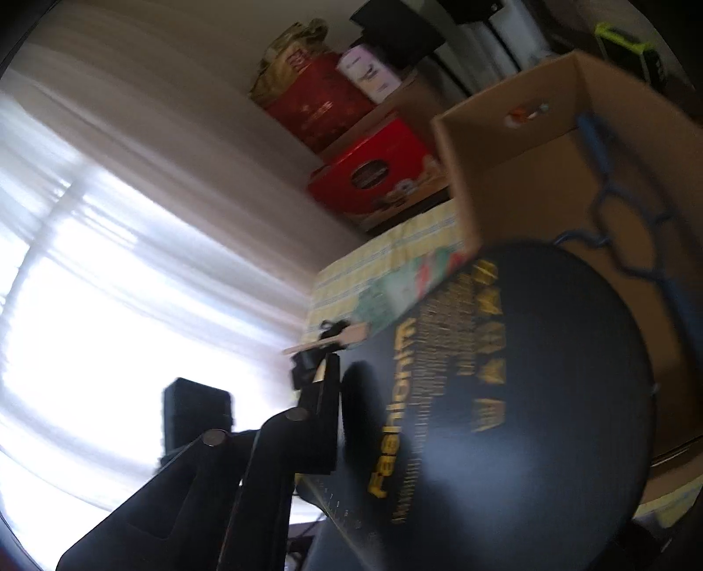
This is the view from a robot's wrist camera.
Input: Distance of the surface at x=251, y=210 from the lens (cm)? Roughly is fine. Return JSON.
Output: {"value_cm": 53}
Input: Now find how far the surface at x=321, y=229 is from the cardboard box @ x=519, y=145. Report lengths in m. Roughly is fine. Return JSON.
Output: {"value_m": 0.48}
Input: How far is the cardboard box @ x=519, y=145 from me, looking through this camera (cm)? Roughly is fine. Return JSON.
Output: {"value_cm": 27}
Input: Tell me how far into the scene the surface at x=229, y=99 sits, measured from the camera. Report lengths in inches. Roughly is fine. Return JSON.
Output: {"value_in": 21}
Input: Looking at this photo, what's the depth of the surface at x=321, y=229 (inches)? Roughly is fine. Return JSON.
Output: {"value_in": 25}
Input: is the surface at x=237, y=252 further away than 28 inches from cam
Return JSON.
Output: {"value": false}
